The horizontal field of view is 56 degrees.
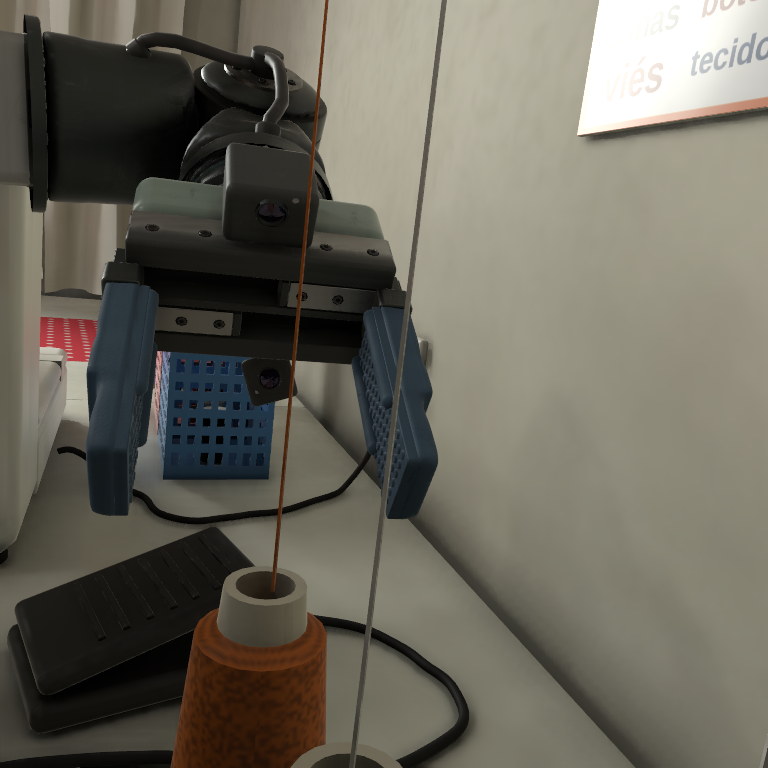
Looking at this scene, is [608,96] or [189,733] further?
[608,96]

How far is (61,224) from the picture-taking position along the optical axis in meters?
1.859

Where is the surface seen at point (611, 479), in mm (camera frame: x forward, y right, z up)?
(403, 128, -54)

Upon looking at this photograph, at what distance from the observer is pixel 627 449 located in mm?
391

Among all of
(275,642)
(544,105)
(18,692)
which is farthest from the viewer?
(544,105)

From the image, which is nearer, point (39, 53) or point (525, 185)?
point (39, 53)

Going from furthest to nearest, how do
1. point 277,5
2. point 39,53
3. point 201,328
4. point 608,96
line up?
point 277,5
point 608,96
point 39,53
point 201,328

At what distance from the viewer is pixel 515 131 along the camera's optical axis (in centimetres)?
52.1

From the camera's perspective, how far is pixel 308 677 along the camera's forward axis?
7.25 inches

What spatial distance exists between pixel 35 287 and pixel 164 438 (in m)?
0.218

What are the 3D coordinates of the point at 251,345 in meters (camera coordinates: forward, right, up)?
(0.277, -0.051, 0.015)

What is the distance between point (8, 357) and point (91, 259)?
1.594 m

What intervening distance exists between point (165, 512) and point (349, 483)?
180 mm

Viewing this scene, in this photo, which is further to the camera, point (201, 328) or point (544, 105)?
point (544, 105)

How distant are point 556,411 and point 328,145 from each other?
690 mm

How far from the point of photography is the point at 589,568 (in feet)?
1.371

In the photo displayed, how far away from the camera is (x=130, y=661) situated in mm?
368

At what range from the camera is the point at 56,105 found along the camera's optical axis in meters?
0.296

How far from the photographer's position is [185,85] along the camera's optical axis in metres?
0.323

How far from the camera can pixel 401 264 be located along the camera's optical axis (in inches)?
28.58

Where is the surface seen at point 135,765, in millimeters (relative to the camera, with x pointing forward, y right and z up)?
(320, -111, -170)

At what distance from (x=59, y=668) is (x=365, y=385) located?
20.7 centimetres

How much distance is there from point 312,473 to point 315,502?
0.089 metres
